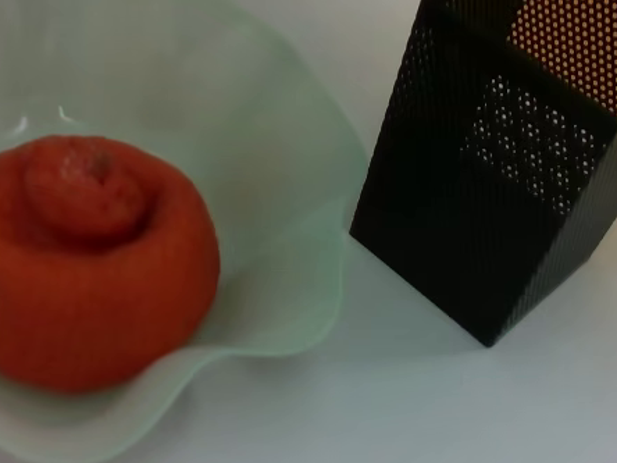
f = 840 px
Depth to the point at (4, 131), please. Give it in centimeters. 33.6 cm.
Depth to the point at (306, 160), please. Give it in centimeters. 30.1 cm.
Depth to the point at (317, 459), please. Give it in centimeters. 27.2 cm.
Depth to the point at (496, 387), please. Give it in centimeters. 30.4 cm.
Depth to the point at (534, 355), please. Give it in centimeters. 31.7 cm.
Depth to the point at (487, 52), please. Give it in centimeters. 25.2 cm.
